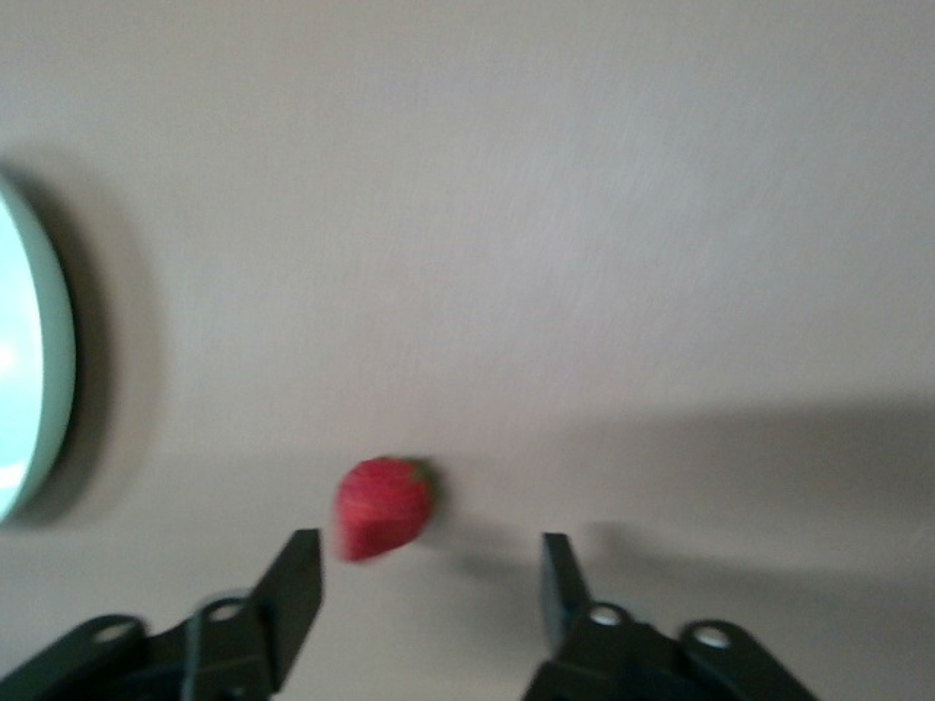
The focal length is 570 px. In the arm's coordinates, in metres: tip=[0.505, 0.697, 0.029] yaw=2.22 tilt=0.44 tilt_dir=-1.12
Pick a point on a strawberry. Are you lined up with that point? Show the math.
Strawberry: pixel (384, 500)
Spot straight below the gripper: (482, 521)
Gap right in the image ≈ -0.024 m
Gap up in the image ≈ 0.012 m
Image right, in the arm's axes = (cos(yaw), sin(yaw)) = (cos(2.22), sin(2.22)) = (-0.605, 0.797)
Image up, in the arm's axes = (-sin(yaw), cos(yaw)) = (-0.797, -0.605)
Move = gap right × image right + gap up × image up = -0.024 × (-0.605, 0.797) + 0.012 × (-0.797, -0.605) = (0.005, -0.026) m
Goal = tip + move = (0.505, 0.697) + (0.005, -0.026) = (0.510, 0.671) m
Distance to move = √(0.005² + (-0.026)²) = 0.026 m
Lined up (within 0.02 m)? 0.026 ≥ 0.02, so no
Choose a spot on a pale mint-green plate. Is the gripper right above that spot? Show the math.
Pale mint-green plate: pixel (37, 329)
Spot straight below the gripper: (482, 521)
Gap right in the image ≈ -0.203 m
Gap up in the image ≈ 0.070 m
Image right, in the arm's axes = (cos(yaw), sin(yaw)) = (cos(2.22), sin(2.22)) = (-0.605, 0.797)
Image up, in the arm's axes = (-sin(yaw), cos(yaw)) = (-0.797, -0.605)
Move = gap right × image right + gap up × image up = -0.203 × (-0.605, 0.797) + 0.070 × (-0.797, -0.605) = (0.067, -0.204) m
Goal = tip + move = (0.505, 0.697) + (0.067, -0.204) = (0.572, 0.493) m
Distance to move = √(0.067² + (-0.204)²) = 0.215 m
Lined up (within 0.02 m)? 0.215 ≥ 0.02, so no
